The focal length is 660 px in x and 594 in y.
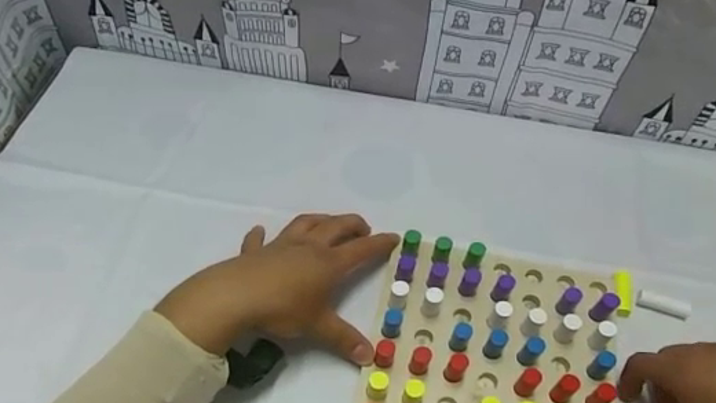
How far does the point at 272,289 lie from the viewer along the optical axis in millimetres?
437

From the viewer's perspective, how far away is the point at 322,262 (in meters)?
0.480

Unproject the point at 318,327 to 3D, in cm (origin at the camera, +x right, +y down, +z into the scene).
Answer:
(-2.8, 10.0, 47.5)

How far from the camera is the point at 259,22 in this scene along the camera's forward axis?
25.40 inches

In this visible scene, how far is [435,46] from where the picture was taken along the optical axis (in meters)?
0.638

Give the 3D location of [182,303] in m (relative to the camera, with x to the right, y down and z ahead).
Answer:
(-0.109, 0.071, 0.416)

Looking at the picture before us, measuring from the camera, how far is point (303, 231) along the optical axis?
0.525m

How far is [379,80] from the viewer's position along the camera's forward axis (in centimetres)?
68.6

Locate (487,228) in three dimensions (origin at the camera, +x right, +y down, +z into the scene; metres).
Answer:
(0.115, 0.027, 0.590)

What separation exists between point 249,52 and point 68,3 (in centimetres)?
20.1

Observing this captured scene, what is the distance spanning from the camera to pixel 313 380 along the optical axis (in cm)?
49.7

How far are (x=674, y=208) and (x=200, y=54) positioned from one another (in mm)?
502

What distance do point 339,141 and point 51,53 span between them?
348 millimetres

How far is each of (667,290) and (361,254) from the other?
0.866ft

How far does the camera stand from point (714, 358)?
44.5cm

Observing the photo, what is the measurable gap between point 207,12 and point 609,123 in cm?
42.0

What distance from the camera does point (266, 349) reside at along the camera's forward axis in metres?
0.480
